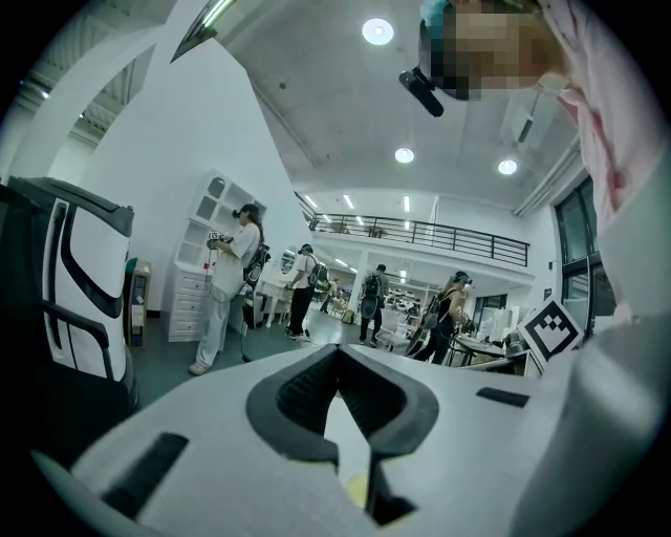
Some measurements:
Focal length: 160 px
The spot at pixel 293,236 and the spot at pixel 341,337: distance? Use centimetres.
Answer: ~229.7 centimetres
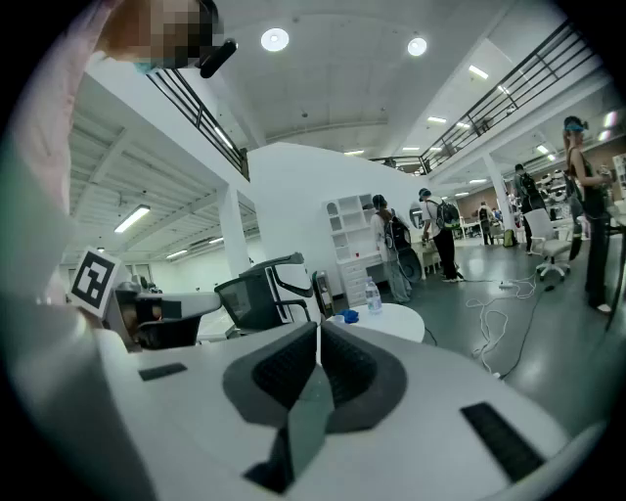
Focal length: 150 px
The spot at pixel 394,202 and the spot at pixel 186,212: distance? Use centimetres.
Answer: ~429.3 centimetres
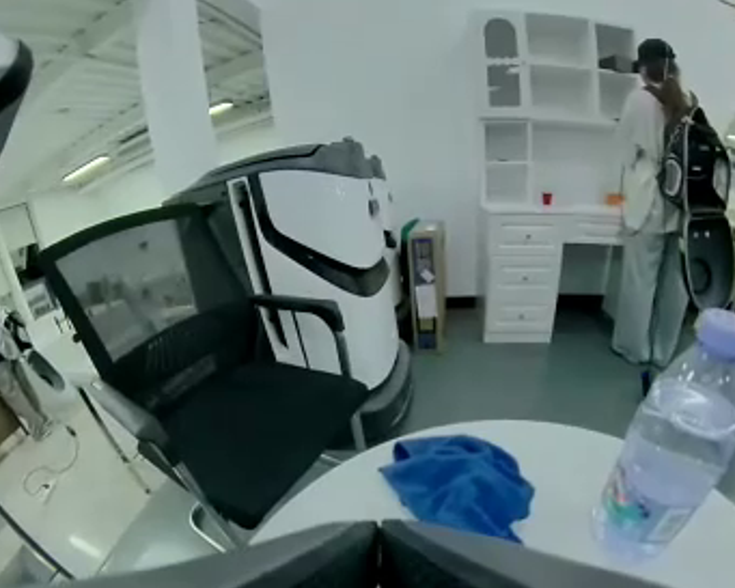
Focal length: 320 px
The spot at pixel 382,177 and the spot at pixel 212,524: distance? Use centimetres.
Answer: ~180.2 centimetres
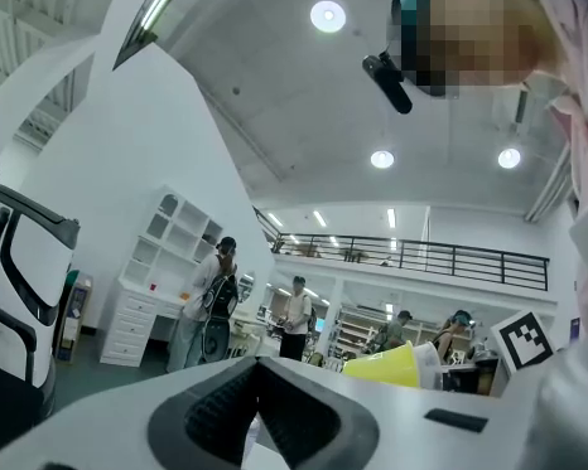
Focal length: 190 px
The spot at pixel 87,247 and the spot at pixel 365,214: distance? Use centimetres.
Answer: ~661.2 centimetres
